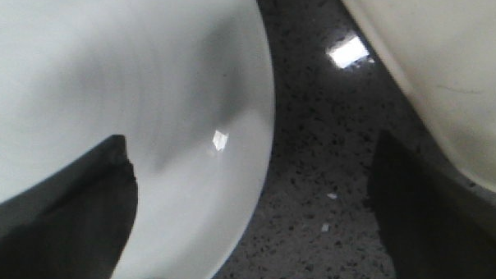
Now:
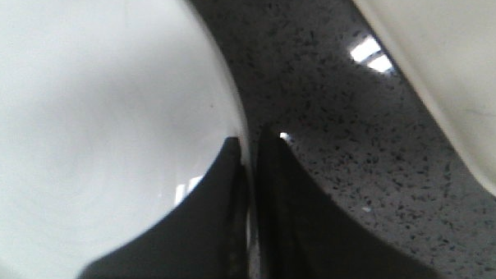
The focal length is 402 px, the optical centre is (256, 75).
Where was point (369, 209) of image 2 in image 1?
[335, 196]
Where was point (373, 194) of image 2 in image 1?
[339, 178]
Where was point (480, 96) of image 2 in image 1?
[453, 71]
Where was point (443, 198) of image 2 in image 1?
hidden
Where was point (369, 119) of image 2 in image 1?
[335, 96]
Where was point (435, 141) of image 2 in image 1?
[405, 120]
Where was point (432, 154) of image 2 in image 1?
[402, 135]
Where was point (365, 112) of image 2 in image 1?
[330, 89]
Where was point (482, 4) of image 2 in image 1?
out of view
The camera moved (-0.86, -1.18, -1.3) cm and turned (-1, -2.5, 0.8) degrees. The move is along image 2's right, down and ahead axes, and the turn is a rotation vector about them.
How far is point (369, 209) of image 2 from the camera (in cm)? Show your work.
Same point in image 1: (335, 196)
Lens distortion: small
Corrected for the turn = (335, 196) rotated by (1, 2.5, -0.8) degrees = (355, 188)
Parallax in y = 188 - 209 = -21 px
Pixels from centre = 188 - 75 = 113 px
Depth = (focal length × move down - pixels from centre × move ahead) / parallax = (402 × (-1.18) - 113 × (-1.3)) / (-21) = (-474.36 - (-146.9)) / (-21) = -327.46 / (-21) = 15.6 cm
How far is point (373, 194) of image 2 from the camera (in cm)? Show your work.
Same point in image 1: (339, 178)
Lens distortion: small
Corrected for the turn = (339, 178) rotated by (1, 2.5, -0.8) degrees = (358, 170)
Parallax in y = 170 - 194 = -24 px
Pixels from centre = 170 - 75 = 95 px
Depth = (focal length × move down - pixels from centre × move ahead) / parallax = (402 × (-1.18) - 95 × (-1.3)) / (-24) = (-474.36 - (-123.5)) / (-24) = -350.86 / (-24) = 14.6 cm
